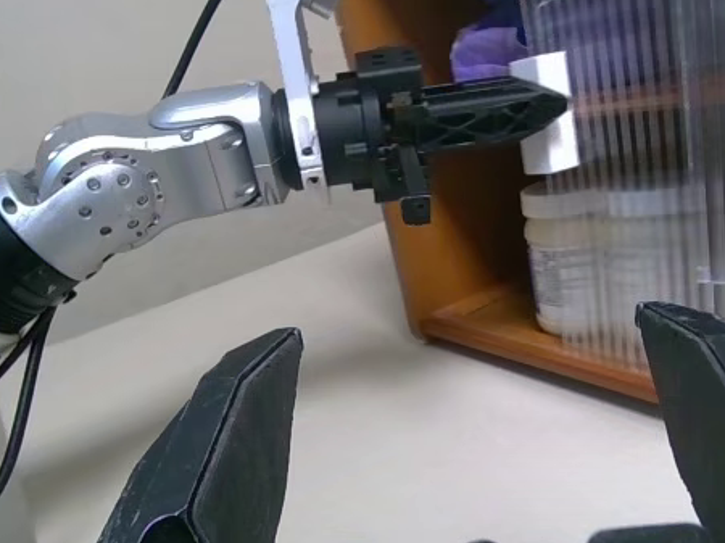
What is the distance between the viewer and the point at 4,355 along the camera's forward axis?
32.1 cm

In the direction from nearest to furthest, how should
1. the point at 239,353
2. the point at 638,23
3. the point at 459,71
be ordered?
the point at 239,353, the point at 638,23, the point at 459,71

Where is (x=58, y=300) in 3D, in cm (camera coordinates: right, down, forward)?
(-14.0, 1.4, 29.9)

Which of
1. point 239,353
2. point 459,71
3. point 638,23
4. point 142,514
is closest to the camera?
point 142,514

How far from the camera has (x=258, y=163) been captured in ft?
0.939

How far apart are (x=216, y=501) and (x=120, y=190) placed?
9.01 inches

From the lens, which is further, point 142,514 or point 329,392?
point 329,392

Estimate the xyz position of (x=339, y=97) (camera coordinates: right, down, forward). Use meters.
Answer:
(-0.009, -0.074, 0.275)

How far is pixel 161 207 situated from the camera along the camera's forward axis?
0.945 feet

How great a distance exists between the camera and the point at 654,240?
0.278 metres

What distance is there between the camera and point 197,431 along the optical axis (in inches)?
3.02

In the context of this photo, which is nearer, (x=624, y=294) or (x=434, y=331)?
(x=624, y=294)

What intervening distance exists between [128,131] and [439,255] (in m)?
0.231

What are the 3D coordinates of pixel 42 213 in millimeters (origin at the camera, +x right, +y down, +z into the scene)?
(-132, -24, 270)

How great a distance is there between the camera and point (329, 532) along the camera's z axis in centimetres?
26.7

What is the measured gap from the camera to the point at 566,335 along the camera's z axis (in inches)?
13.37

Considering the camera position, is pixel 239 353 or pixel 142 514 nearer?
pixel 142 514

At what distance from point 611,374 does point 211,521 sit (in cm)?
28.5

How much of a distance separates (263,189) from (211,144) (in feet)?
0.100

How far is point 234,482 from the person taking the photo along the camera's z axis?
0.248 feet

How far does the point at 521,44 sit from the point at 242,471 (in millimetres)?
289

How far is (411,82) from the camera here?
273 millimetres

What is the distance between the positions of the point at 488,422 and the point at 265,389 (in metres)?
0.266
